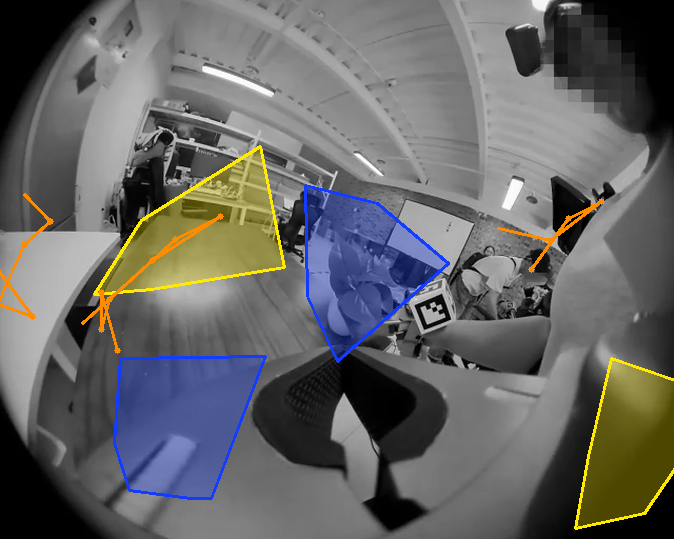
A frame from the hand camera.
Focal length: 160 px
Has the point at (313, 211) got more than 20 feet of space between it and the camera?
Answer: no
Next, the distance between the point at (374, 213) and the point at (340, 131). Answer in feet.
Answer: 8.0 feet
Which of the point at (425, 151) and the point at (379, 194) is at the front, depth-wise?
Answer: the point at (425, 151)
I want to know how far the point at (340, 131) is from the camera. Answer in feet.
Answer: 9.9 feet
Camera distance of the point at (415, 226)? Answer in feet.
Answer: 8.2 feet
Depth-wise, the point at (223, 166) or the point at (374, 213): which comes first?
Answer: the point at (223, 166)
